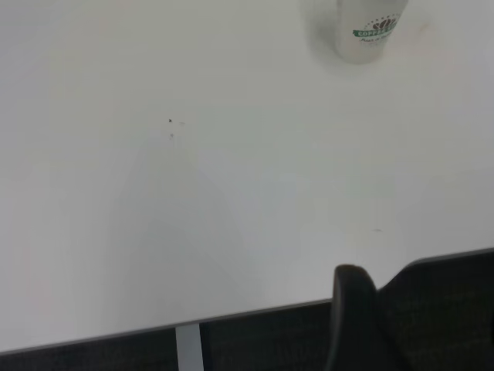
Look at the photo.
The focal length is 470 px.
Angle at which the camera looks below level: 64 degrees
